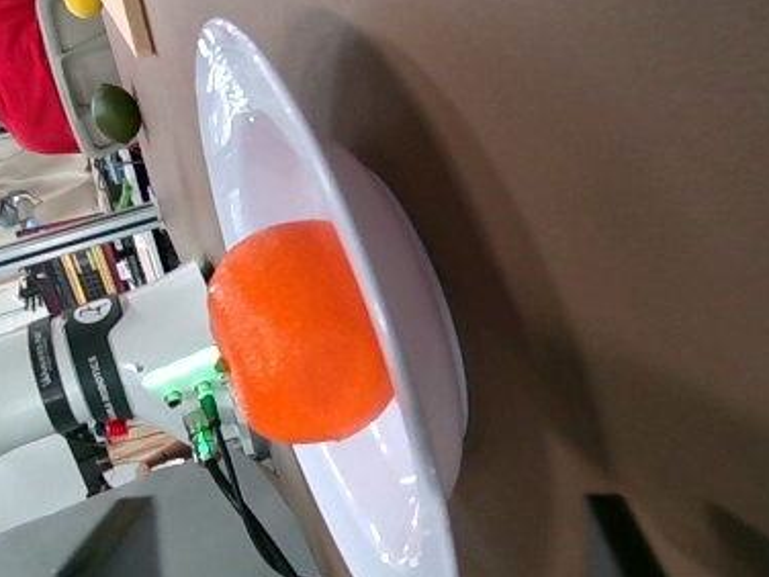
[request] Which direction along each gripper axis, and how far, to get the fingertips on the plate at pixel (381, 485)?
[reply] Left 0.004 m, down 0.052 m and forward 0.125 m
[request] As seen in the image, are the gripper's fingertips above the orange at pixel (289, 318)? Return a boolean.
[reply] False
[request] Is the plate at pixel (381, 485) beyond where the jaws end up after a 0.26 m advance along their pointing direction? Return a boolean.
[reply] False
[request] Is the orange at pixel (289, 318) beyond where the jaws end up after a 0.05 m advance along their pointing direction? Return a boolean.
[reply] True
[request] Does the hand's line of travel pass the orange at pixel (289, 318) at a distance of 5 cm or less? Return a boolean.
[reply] True
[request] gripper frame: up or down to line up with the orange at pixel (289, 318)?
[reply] Up
